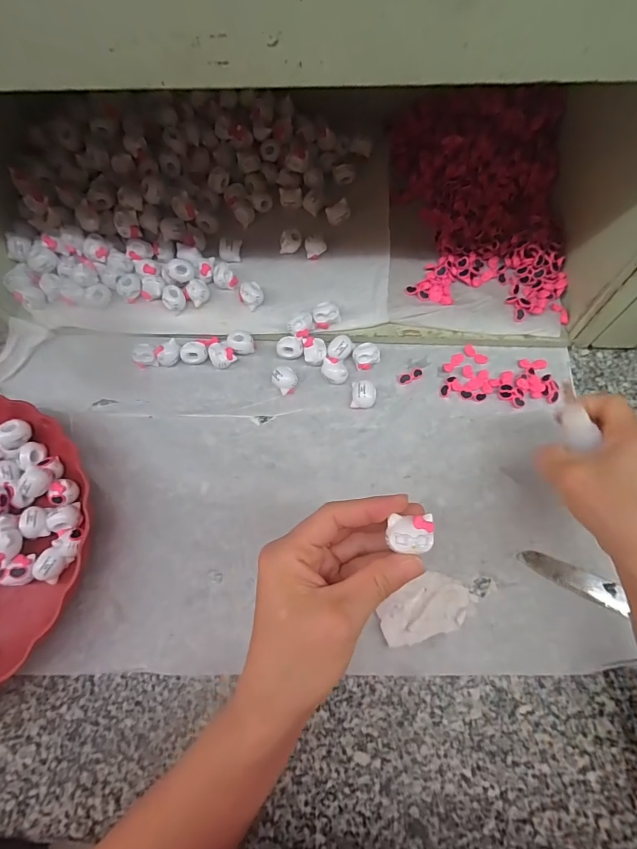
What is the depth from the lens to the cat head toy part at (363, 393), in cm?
38.3
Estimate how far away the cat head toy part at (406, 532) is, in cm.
22.7
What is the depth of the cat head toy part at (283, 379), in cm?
39.3
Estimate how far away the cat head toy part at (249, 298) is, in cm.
40.9
